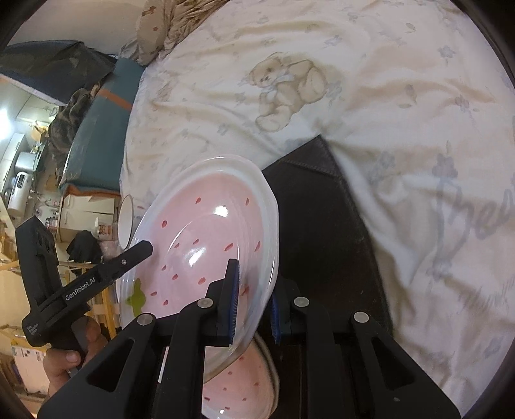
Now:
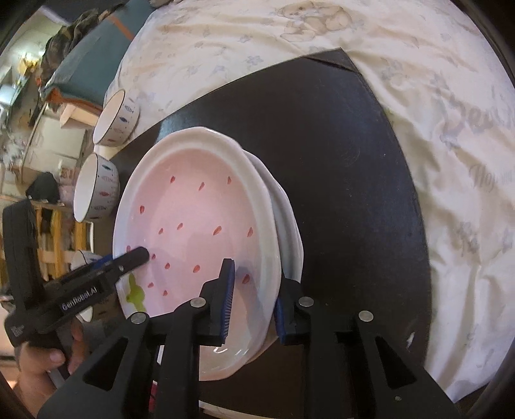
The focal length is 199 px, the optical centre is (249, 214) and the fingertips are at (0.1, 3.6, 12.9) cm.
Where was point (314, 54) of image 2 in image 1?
[292, 154]
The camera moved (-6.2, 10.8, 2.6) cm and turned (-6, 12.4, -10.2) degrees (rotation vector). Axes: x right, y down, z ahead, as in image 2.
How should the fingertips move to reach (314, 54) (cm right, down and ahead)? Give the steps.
Match in image 1: (292, 154)
Lens distortion: too large to triangulate
Estimated depth ≈ 16.4 cm
Right of the camera ≈ 7.5 cm
Down from the camera ≈ -18.3 cm
From the fingertips = (right, down, depth) − fingertips = (7.5, -18.3, 16.4) − (0.1, 3.6, 12.9) = (7.4, -21.9, 3.5) cm
Would the fingertips close on that exact spot? no
